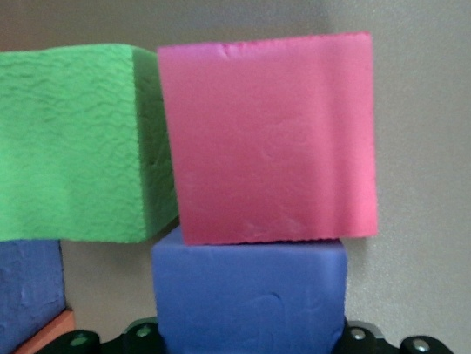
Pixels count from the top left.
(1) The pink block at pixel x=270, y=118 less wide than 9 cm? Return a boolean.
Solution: True
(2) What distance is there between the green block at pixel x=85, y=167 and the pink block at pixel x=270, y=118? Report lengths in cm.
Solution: About 5.7 cm apart.
